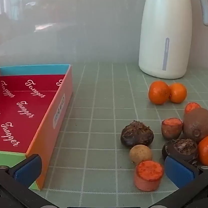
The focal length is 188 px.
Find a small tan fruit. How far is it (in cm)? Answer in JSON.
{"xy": [140, 153], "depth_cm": 20.0}
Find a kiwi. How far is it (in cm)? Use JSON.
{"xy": [199, 124], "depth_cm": 22.1}
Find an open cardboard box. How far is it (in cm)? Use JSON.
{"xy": [46, 138], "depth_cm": 20.2}
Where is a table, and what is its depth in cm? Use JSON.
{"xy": [104, 93], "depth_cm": 36.6}
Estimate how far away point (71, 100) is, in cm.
34.3
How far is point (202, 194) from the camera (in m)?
0.070
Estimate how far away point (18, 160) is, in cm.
15.0
